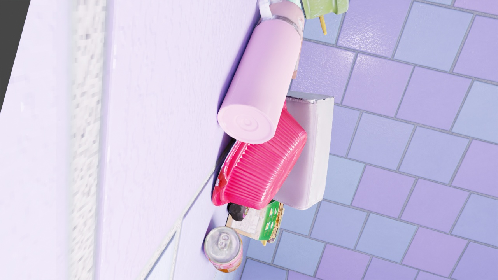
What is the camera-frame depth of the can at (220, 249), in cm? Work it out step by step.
Edge pixels: (223, 226), (223, 272)
Actual span parallel to the image plane: about 7.6 cm
Span in pixels = 272 - 226 = 46 px
Focal length: about 360 px
Depth = focal length * actual span / span in pixels = 360 * 7.6 / 46 = 59.5 cm
